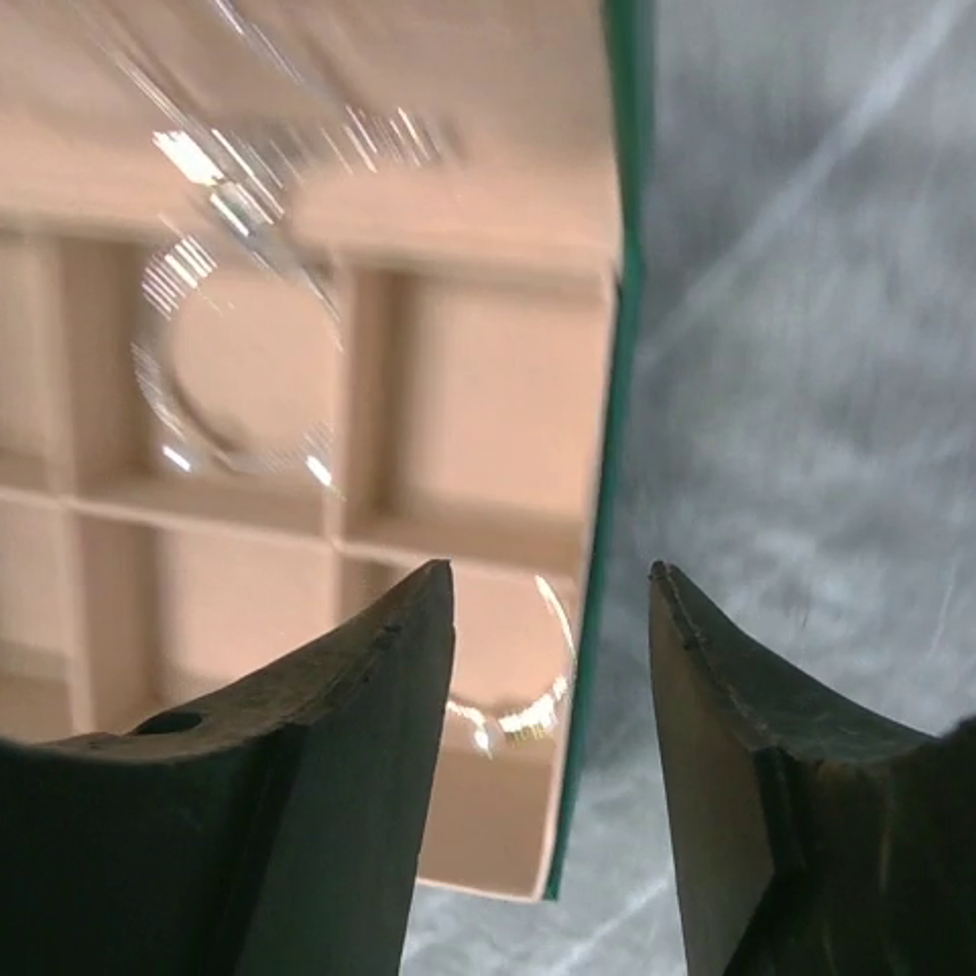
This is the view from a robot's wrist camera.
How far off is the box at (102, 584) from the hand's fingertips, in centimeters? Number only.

17.7

